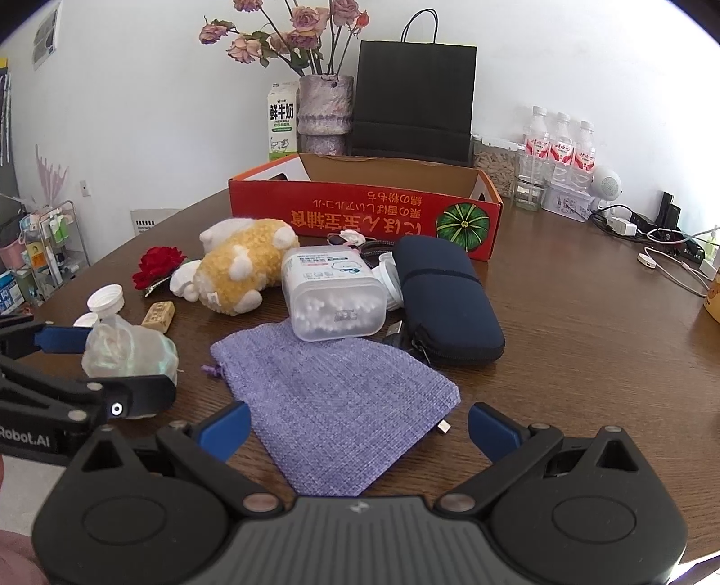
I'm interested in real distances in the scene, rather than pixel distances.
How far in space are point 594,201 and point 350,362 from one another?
781mm

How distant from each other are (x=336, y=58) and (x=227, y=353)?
0.738 m

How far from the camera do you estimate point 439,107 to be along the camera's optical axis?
0.578 metres

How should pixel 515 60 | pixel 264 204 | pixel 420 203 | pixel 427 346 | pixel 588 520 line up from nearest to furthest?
pixel 588 520, pixel 427 346, pixel 420 203, pixel 264 204, pixel 515 60

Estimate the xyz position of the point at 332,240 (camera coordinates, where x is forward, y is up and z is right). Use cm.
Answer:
(34.5, 8.9, -3.0)

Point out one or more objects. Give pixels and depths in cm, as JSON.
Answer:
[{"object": "cotton swab box", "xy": [335, 295], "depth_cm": 21.8}, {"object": "purple cloth pouch", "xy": [333, 401], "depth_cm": 18.5}, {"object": "dark blue case", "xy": [446, 297], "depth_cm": 23.6}]

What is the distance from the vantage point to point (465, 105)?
1.815ft

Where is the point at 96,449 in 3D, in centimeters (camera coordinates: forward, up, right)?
(6.2, -3.2, -6.9)

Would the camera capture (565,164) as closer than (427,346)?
No

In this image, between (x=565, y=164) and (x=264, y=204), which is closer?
(x=264, y=204)

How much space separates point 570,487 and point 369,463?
0.113 meters

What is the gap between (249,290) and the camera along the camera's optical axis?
257 mm

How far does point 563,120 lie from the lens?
1.843 ft

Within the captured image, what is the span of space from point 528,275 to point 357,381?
0.269m

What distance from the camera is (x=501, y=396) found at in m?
0.207

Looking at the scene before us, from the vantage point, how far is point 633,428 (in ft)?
0.580

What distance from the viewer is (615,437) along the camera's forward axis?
0.068 m

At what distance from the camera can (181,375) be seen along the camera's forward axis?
212 mm
